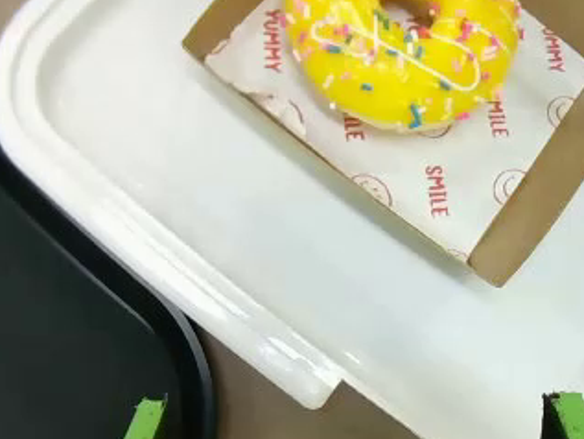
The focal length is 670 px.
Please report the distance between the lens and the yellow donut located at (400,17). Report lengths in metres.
0.243
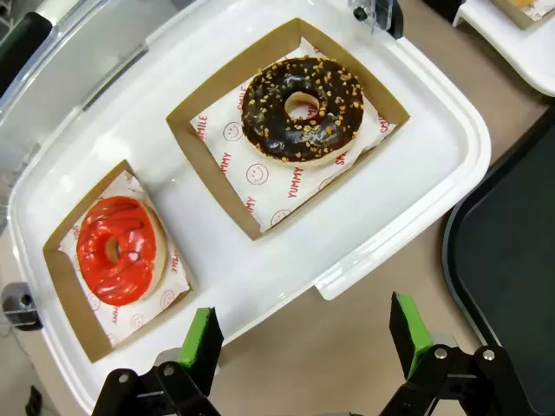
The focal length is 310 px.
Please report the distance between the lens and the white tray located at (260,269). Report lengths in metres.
0.239
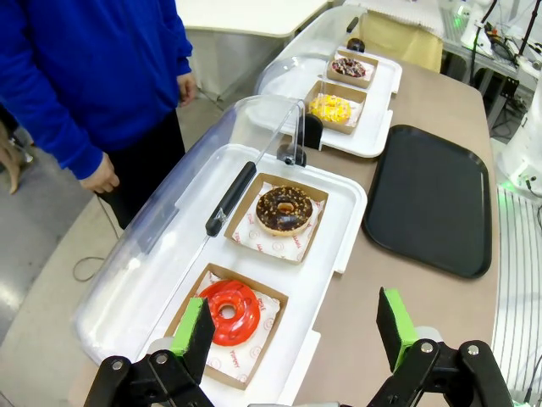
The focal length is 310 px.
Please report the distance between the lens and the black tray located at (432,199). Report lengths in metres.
0.552
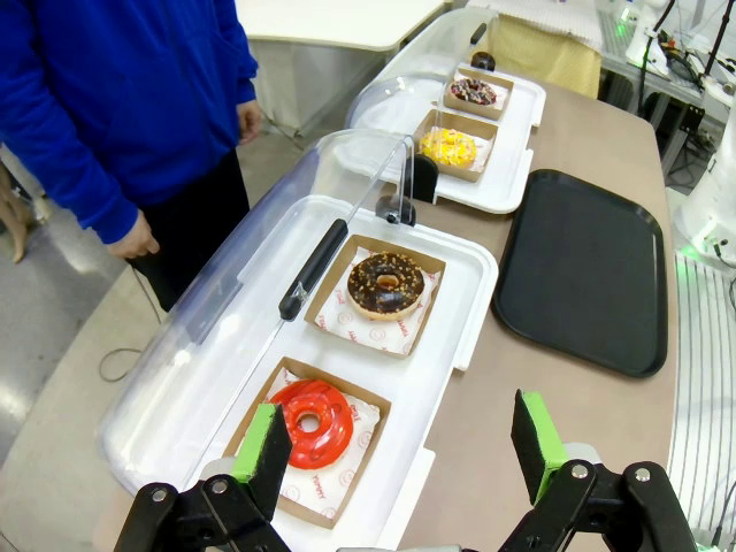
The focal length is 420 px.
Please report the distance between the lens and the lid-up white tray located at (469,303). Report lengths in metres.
0.514
